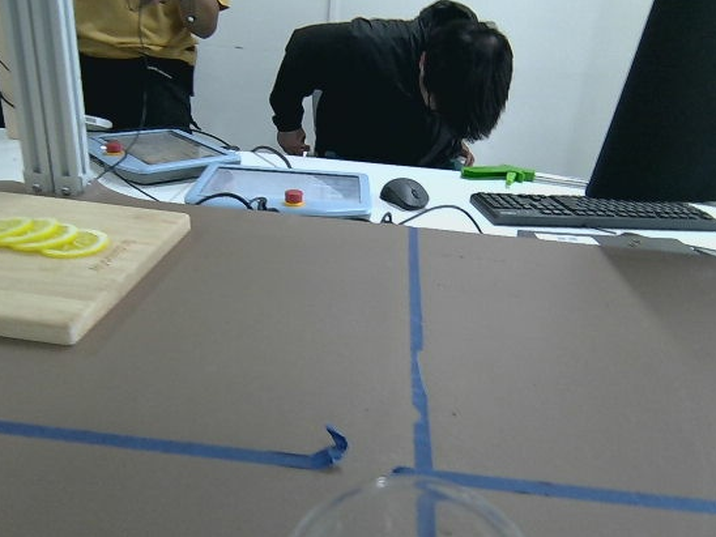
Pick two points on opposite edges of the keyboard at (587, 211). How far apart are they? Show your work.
Actual size ≈ 44.4 cm
Opposite edges: (477, 207), (710, 216)
Size in pixels = √((710 − 477)² + (216 − 207)²) = 233 px
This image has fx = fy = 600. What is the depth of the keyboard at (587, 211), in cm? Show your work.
Distance = focal length × actual size / size in pixels = 600 × 44.4 / 233 = 114.3 cm
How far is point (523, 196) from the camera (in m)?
1.138
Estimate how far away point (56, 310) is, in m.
0.423
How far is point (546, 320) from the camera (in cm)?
50.7
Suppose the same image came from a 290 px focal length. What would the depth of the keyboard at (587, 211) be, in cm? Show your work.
Distance = focal length × actual size / size in pixels = 290 × 44.4 / 233 = 55.3 cm
